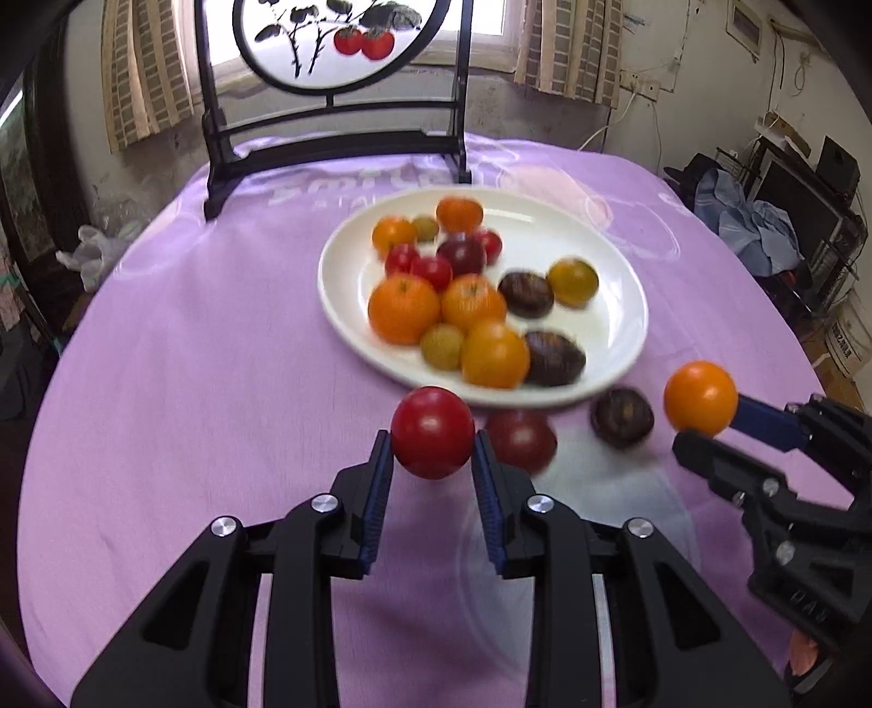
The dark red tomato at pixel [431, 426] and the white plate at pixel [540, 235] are 27 centimeters apart.
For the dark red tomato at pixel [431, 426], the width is 3 centimeters.
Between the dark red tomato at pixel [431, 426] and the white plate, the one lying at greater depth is the white plate.
